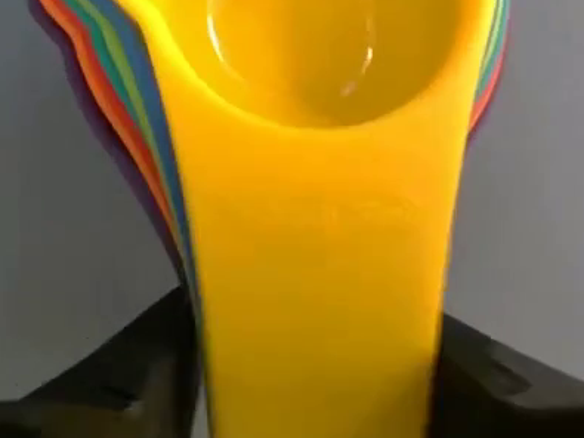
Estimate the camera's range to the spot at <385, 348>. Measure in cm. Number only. 7.6
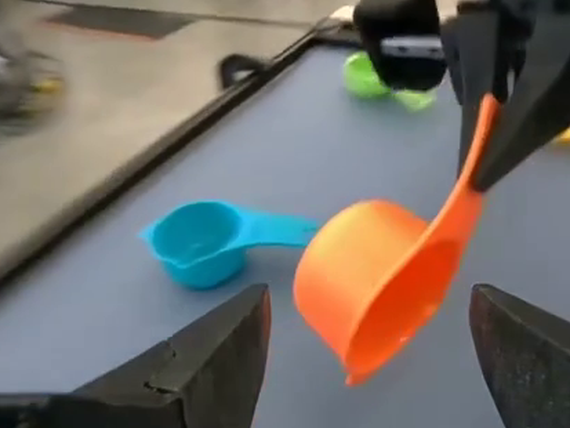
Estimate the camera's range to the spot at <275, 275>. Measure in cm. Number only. 35.7
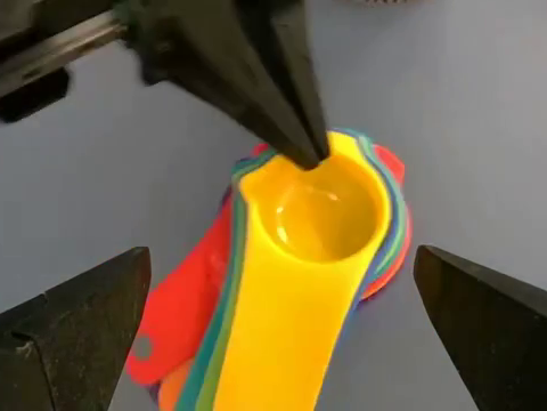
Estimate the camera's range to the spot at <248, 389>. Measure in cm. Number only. 12.1
